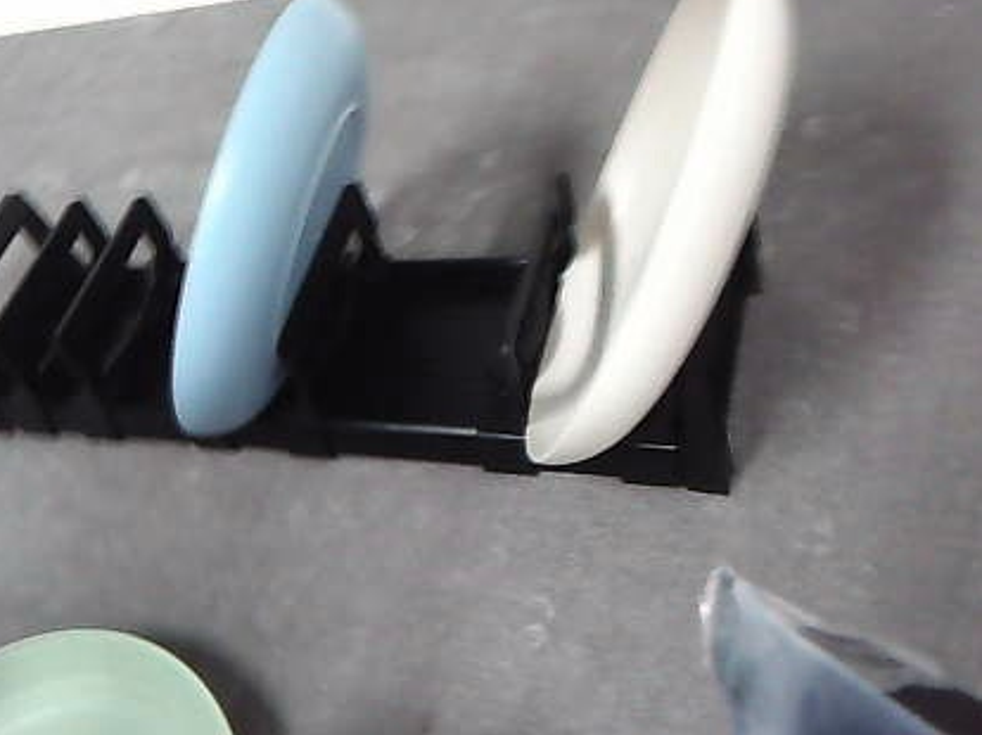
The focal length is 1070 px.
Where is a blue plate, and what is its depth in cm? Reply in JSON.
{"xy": [292, 145], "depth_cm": 38.6}
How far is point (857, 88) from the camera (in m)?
0.53
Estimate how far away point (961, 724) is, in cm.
9.4
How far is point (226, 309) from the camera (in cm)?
39.1
